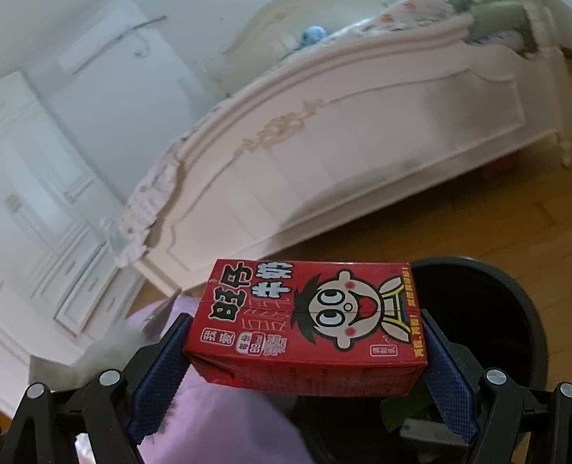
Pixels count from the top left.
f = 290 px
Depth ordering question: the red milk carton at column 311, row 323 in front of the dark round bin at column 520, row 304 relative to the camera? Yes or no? yes
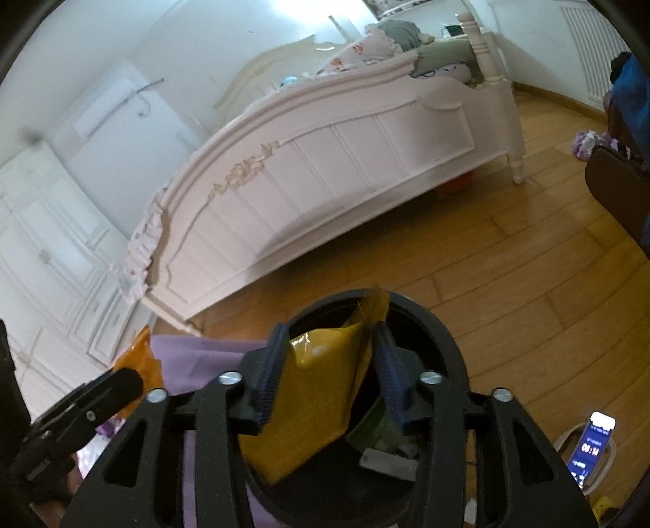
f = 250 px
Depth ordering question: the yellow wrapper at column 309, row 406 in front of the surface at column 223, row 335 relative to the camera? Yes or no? yes
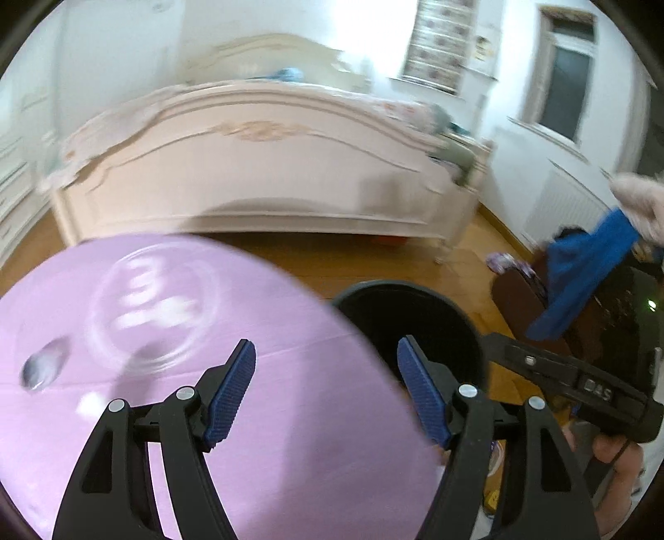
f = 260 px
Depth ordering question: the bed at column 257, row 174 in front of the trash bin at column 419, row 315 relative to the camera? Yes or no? no
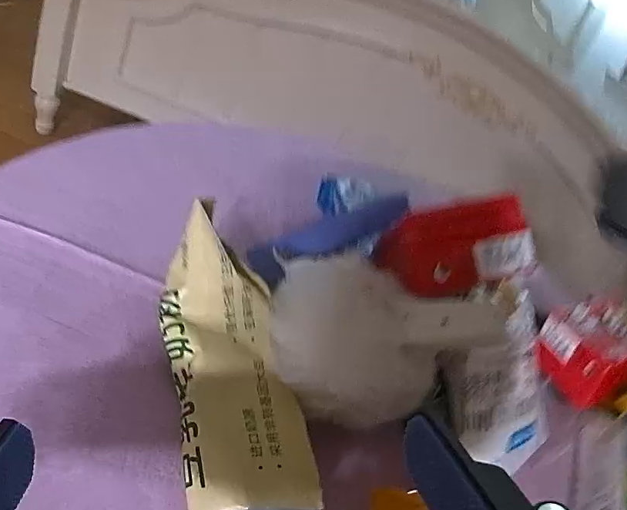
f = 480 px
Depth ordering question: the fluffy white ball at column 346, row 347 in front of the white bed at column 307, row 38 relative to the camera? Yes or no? yes
